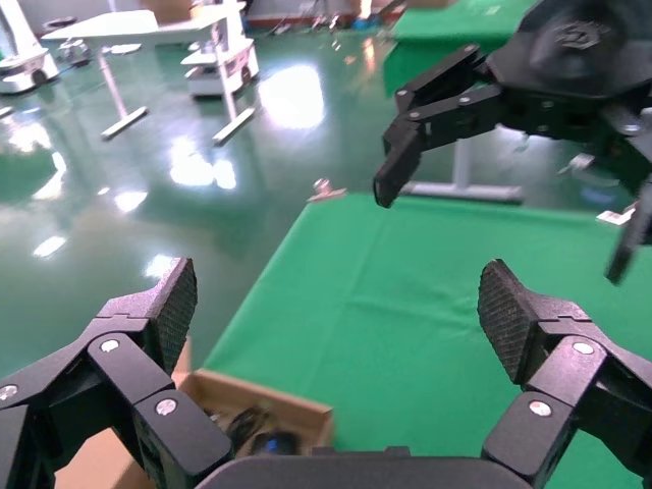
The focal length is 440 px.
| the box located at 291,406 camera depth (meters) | 0.45 |
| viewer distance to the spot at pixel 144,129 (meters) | 2.92 |
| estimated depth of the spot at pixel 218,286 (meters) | 1.70 |
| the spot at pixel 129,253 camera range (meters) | 1.88 |
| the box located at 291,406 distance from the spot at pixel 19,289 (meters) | 1.76 |
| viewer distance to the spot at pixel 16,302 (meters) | 1.67 |
